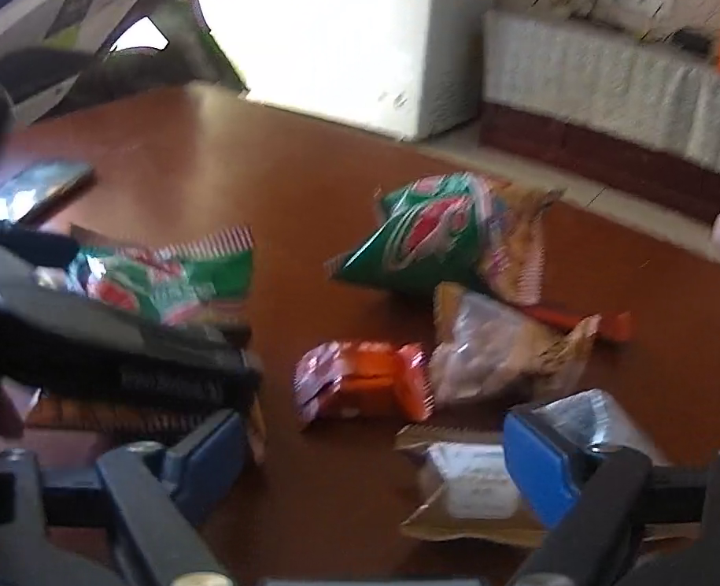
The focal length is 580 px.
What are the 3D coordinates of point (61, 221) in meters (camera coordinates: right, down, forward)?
(-0.247, -0.057, 0.436)

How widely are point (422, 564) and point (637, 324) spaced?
24.4 centimetres

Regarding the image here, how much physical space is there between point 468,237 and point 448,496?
0.519ft

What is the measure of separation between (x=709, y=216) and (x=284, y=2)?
1.69 m

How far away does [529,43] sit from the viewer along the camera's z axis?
175.9cm

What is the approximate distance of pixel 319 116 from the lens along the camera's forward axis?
7.058 feet

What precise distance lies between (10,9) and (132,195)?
671 millimetres

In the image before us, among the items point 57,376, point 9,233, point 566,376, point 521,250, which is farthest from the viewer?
point 521,250

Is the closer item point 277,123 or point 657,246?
point 657,246

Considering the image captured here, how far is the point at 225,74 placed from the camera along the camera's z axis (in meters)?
1.40

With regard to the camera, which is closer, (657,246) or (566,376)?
(566,376)

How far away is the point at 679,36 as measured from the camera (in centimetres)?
171.5

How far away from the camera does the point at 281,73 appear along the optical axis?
2.17 meters

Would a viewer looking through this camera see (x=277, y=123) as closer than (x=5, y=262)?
No

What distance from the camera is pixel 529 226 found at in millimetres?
341

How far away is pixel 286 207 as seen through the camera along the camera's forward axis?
480mm

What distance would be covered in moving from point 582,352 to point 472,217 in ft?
0.33

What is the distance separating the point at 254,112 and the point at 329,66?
4.746 ft

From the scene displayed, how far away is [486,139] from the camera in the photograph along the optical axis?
203.8 cm

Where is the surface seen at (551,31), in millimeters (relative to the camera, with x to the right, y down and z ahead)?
(619, -851, 1690)

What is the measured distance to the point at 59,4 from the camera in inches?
33.68

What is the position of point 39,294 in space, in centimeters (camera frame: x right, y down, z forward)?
(-9.9, 0.1, 16.1)

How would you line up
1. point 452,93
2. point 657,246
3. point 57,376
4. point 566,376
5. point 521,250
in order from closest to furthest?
point 57,376 → point 566,376 → point 521,250 → point 657,246 → point 452,93
